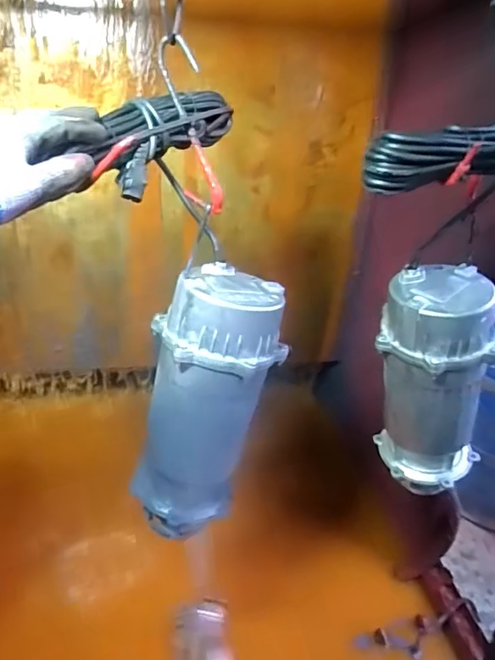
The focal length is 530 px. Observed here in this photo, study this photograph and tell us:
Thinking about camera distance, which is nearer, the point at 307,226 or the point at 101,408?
the point at 307,226

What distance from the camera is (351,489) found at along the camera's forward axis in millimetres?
1434

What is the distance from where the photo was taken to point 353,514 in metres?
1.395

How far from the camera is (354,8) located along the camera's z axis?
119.4cm

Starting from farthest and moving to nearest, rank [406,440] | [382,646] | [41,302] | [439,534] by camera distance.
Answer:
1. [41,302]
2. [439,534]
3. [382,646]
4. [406,440]

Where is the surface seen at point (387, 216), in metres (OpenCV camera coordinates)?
(0.383, -0.313, 1.451)

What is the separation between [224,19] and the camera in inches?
46.13

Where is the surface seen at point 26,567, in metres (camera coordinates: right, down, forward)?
(-0.497, 0.530, 1.199)

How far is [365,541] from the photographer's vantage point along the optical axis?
52.99 inches

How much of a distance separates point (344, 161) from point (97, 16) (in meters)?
0.688

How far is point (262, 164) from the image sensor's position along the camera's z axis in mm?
1330

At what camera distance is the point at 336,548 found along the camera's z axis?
4.408 ft

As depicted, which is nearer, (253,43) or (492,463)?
(253,43)

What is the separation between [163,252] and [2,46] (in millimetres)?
588

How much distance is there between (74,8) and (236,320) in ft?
3.217

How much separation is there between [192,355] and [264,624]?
33.17 inches

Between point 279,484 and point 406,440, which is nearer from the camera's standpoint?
point 406,440

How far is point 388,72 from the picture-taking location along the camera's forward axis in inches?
49.11

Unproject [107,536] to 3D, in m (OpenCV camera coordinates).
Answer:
(-0.332, 0.483, 1.262)

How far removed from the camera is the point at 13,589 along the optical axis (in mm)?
1163

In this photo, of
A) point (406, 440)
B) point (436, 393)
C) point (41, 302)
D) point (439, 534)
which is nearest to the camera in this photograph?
point (436, 393)

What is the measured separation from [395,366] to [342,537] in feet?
2.504

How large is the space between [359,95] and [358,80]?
1.40 inches
